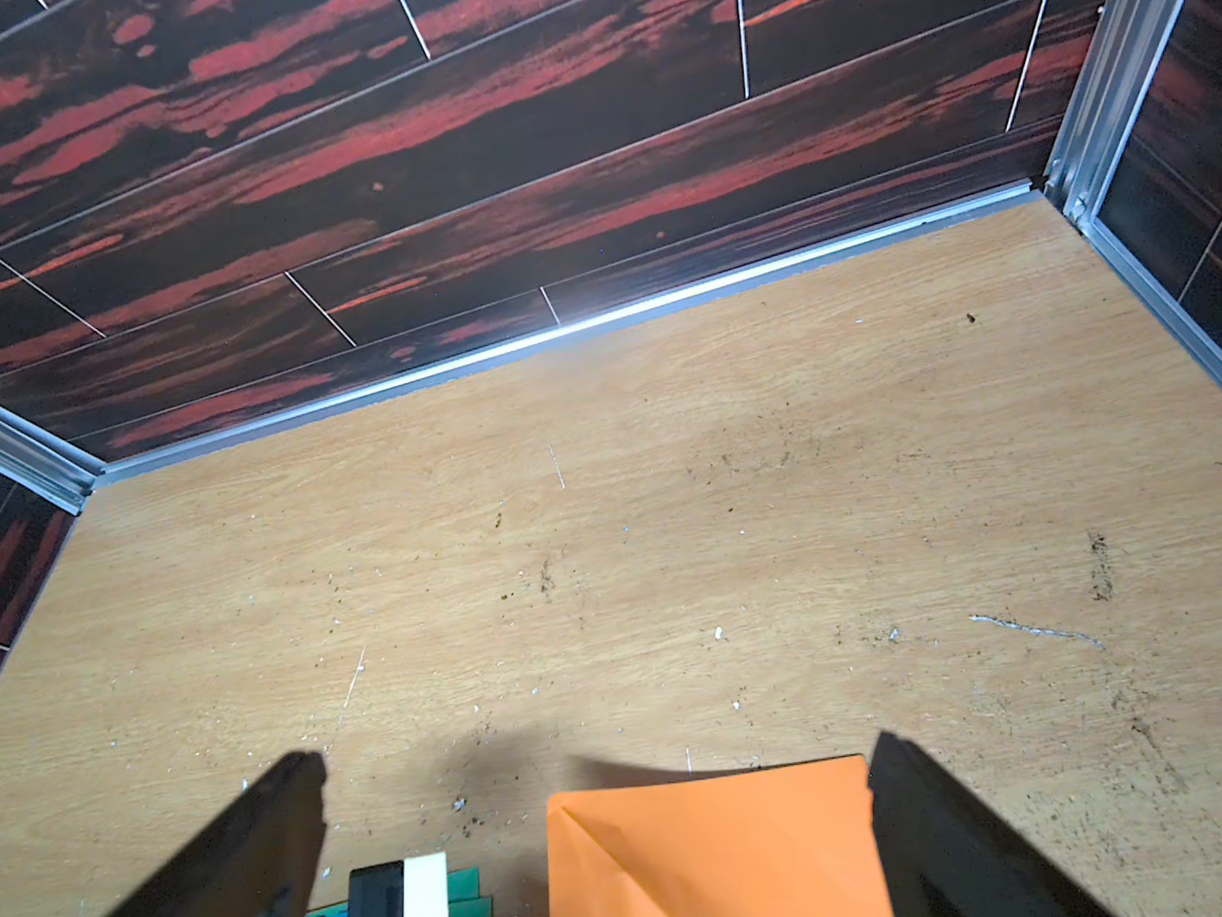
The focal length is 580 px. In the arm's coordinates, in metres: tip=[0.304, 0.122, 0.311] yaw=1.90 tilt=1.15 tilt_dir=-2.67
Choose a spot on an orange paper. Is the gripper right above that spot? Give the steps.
Orange paper: at (726, 874)
Spot straight below the gripper: (754, 890)
Error right in the image ≈ -0.014 m
Error up in the image ≈ 0.007 m
Image right, in the arm's axes = (cos(yaw), sin(yaw)) = (cos(1.90), sin(1.90)) = (-0.323, 0.946)
Image up, in the arm's axes = (-sin(yaw), cos(yaw)) = (-0.946, -0.323)
Move = error right * image right + error up * image up = -0.014 * (-0.323, 0.946) + 0.007 * (-0.946, -0.323) = (-0.002, -0.016) m
New position = tip + move = (0.304, 0.122) + (-0.002, -0.016) = (0.302, 0.106) m
Distance to move = sqrt((-0.002)^2 + (-0.016)^2) = 0.016 m
Lined up (within 0.02 m)? 0.016 < 0.02, so yes
